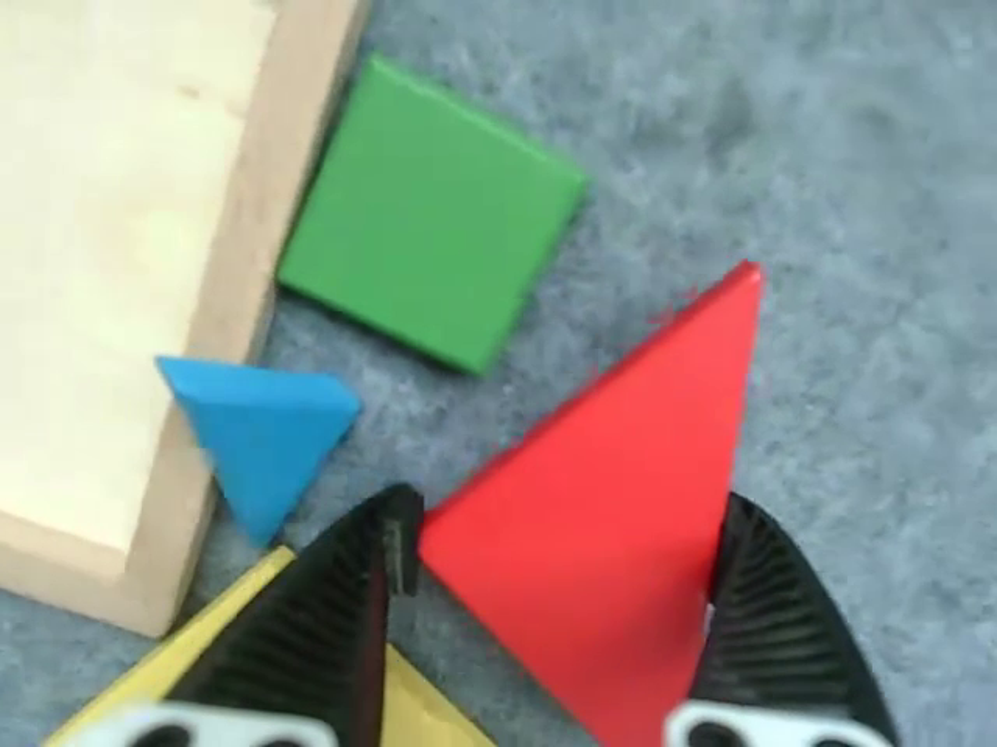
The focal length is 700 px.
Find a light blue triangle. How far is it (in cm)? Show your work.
Location: (268, 427)
Edges: (209, 452), (342, 385)
Span in the image = sqrt((342 - 209)**2 + (452 - 385)**2) = 149 px
Physical span ~ 2.3 cm
Distance = focal length * physical span / span in the image = 700 * 2.3 / 149 = 10.8 cm
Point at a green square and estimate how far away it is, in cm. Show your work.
Location: (438, 210)
Edges: (321, 165), (536, 272)
Span in the image = sqrt((536 - 321)**2 + (272 - 165)**2) = 240 px
Physical span ~ 3.4 cm
Distance = focal length * physical span / span in the image = 700 * 3.4 / 240 = 9.9 cm
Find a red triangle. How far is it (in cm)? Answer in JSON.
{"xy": [577, 545], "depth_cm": 11.1}
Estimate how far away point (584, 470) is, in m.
0.107
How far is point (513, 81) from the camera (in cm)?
10.5
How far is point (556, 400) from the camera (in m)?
0.121
